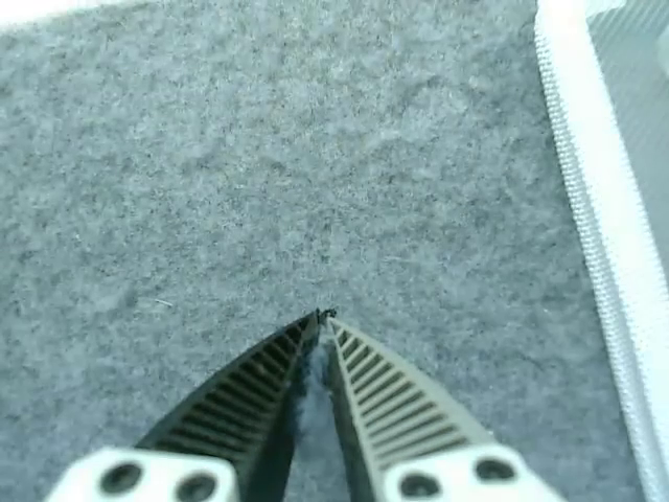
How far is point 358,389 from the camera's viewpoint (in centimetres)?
10.3

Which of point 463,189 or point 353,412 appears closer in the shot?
point 353,412

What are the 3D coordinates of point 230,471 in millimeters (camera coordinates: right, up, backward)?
(-16, -34, -74)

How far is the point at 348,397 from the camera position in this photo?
101mm

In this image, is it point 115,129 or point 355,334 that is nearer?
point 355,334

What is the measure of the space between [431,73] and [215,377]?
10.5 cm

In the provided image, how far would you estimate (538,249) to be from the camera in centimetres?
13.0

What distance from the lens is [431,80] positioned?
0.465ft

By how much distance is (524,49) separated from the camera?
137mm

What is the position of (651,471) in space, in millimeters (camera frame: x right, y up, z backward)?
(80, -56, -119)

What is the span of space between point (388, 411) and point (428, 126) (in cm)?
8.5

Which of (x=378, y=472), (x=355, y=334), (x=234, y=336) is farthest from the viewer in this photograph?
(x=234, y=336)

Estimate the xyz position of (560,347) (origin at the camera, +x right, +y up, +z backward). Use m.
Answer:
(0.060, -0.026, -0.127)

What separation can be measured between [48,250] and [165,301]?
4.4cm

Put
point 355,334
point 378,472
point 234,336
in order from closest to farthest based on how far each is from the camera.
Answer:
point 378,472, point 355,334, point 234,336

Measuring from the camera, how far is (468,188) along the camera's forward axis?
13.7 cm

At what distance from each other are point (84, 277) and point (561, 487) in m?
0.152

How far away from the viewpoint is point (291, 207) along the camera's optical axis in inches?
5.71

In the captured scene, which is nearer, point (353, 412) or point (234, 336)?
point (353, 412)

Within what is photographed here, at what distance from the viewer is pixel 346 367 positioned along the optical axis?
111 millimetres

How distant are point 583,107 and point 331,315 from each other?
89mm

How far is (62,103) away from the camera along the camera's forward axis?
16.1 cm

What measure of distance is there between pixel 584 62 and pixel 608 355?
0.259 feet
